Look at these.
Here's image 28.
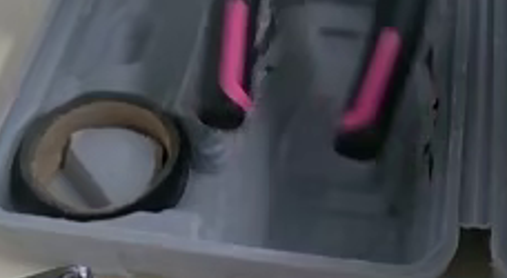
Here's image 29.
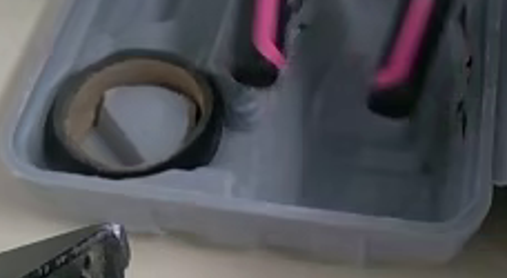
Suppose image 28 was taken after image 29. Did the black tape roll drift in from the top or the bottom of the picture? the top
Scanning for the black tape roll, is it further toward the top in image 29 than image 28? yes
